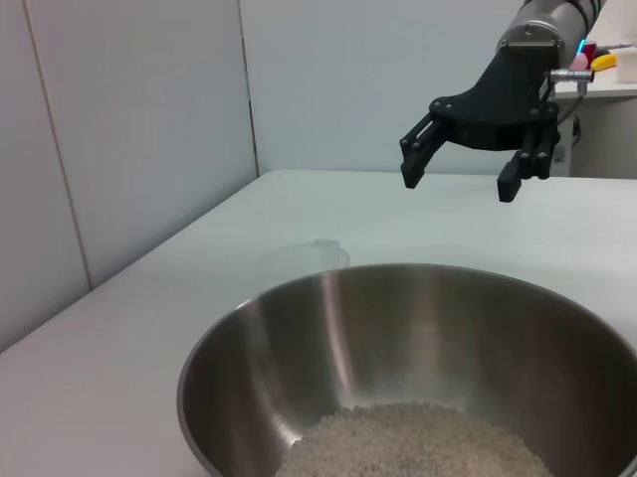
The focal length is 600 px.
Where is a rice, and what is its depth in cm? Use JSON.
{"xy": [394, 439], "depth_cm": 36.8}
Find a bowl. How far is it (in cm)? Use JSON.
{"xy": [492, 347], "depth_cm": 37.7}
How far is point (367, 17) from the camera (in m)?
0.81
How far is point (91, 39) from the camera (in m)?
0.60
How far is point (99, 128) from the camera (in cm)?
61.6
